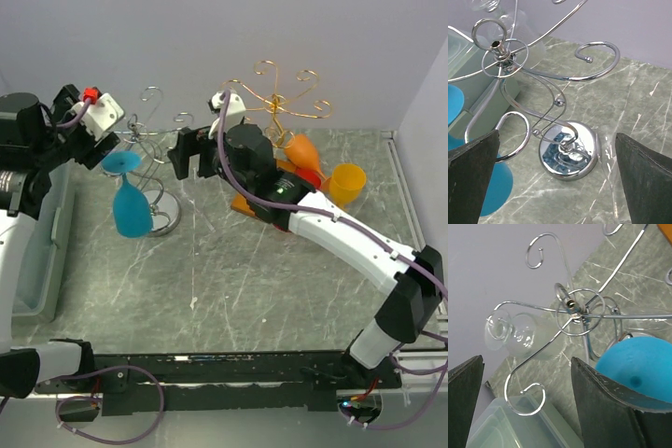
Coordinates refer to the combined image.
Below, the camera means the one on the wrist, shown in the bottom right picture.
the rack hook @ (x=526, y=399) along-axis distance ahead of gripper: 10.7 centimeters
